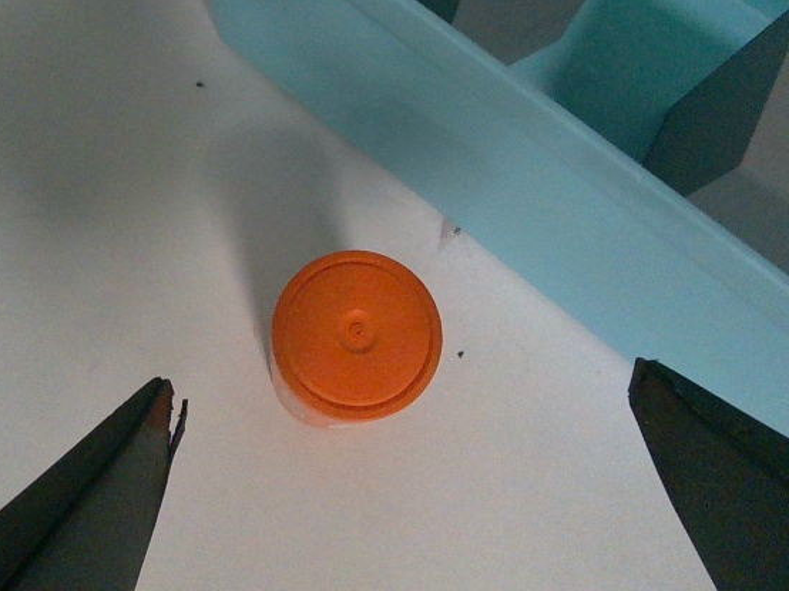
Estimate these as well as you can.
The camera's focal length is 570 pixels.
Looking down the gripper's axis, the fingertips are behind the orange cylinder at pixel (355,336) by 4.5 centimeters.
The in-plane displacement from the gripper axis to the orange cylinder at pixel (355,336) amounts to 0.2 centimeters to the left and 2.5 centimeters down.
